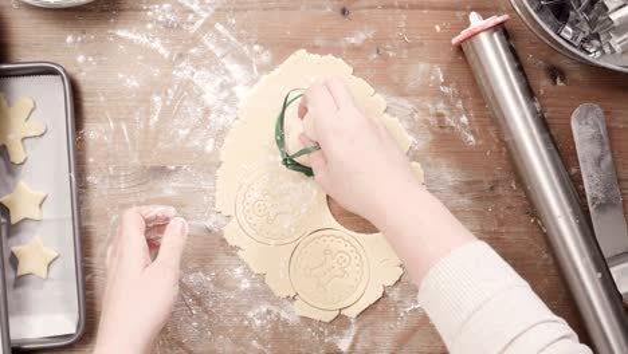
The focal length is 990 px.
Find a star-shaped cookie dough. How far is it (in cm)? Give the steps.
Position in the image: (34, 258)
Endpoints: (11, 250), (50, 262)
Size in the image = sqrt((50 - 11)^2 + (262 - 250)^2) = 41 px
True size: about 4.0 cm
Depth = focal length * true size / size in the image = 990 * 4.0 / 41 = 96.6 cm
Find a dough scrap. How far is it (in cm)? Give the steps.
Position in the image: (299, 205)
Endpoints: (273, 71), (326, 321)
Size in the image = sqrt((326 - 273)^2 + (321 - 71)^2) = 256 px
True size: about 25.4 cm
Depth = focal length * true size / size in the image = 990 * 25.4 / 256 = 98.2 cm
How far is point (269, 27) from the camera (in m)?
1.005
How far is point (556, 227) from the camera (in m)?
0.978
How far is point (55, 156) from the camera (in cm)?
98.8
